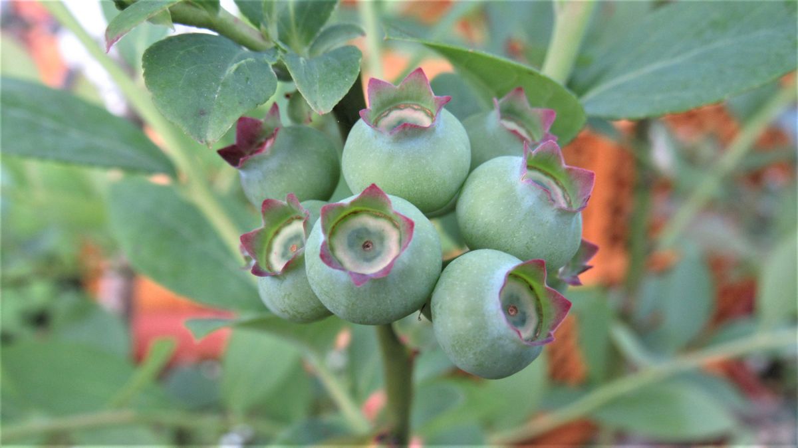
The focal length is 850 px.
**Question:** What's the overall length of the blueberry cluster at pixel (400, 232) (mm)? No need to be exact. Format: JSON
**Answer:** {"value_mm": 35}

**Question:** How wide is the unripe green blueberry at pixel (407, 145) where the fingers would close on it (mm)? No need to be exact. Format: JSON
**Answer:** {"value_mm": 11}

